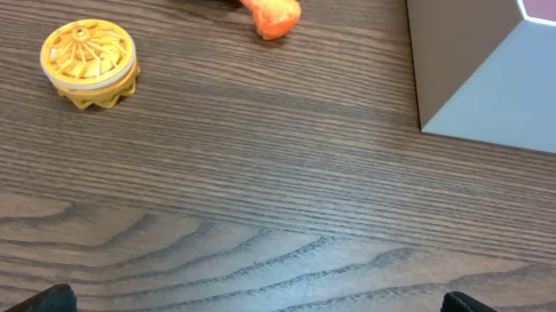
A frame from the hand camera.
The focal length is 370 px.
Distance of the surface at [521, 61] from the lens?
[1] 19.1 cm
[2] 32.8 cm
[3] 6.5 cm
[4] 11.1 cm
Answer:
1
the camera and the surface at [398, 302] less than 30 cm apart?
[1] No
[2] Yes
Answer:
2
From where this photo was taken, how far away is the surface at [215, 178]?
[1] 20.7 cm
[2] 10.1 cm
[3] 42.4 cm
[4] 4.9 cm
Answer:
1
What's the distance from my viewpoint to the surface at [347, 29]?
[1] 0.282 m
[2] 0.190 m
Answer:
1
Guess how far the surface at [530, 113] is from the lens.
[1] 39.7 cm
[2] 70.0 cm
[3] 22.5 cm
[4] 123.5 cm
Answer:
3
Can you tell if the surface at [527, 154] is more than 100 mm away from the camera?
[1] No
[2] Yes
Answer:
2
